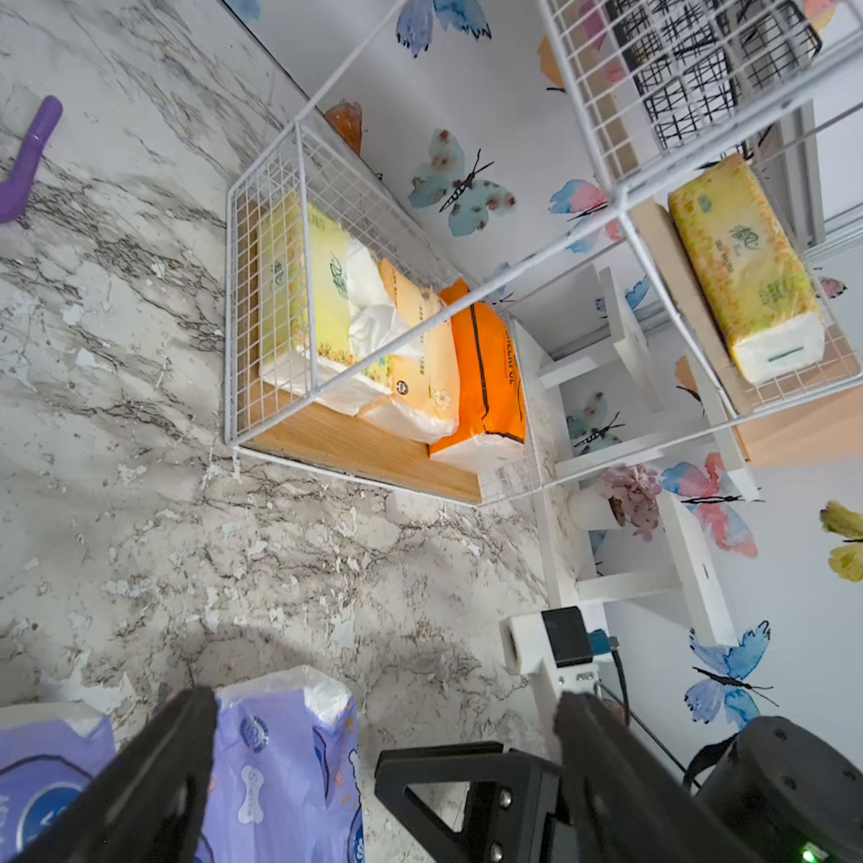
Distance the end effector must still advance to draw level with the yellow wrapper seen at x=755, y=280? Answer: The yellow wrapper seen at x=755, y=280 is 25.4 cm ahead.
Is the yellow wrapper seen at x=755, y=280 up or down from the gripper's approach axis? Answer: You'd move up.
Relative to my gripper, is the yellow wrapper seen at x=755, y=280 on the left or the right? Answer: Right, judging by the image.
